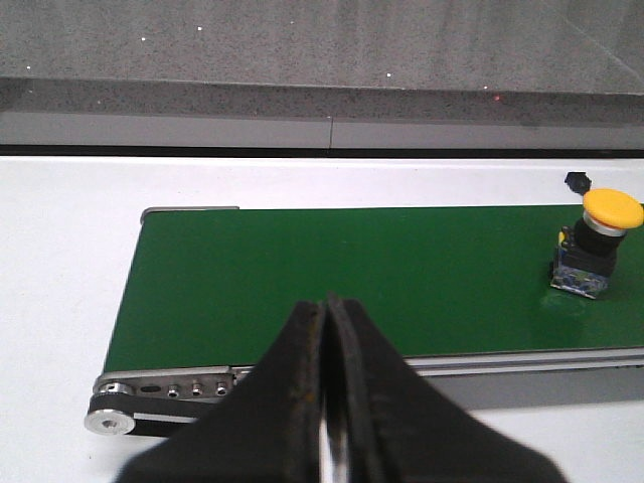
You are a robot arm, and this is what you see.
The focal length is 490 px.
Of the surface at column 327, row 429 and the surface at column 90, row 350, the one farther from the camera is the surface at column 90, row 350.
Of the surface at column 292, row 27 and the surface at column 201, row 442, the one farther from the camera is the surface at column 292, row 27.
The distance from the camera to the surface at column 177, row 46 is 595 millimeters.
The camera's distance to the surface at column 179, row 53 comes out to 578 millimeters.
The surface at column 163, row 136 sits 577 millimeters from the camera.
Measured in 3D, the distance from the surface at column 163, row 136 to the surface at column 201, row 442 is 556 millimeters.
